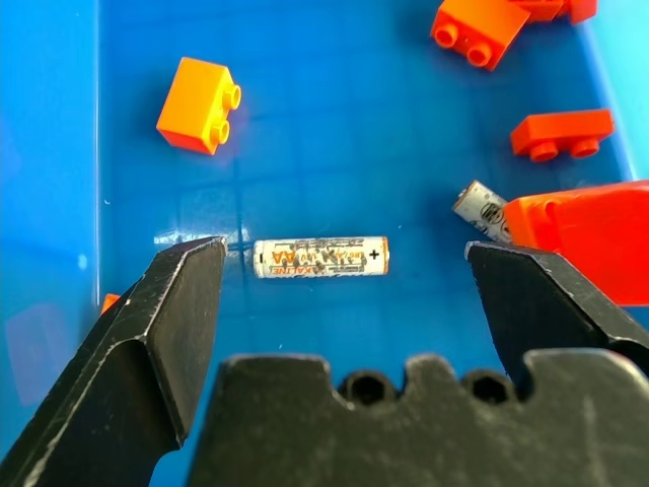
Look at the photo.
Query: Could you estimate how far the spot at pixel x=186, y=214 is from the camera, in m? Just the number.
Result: 0.16
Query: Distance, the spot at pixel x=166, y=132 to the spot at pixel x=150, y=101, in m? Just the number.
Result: 0.03
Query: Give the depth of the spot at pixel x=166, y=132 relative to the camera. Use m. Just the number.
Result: 0.15
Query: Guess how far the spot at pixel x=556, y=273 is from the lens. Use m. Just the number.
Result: 0.07
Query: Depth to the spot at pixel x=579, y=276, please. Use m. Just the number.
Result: 0.07
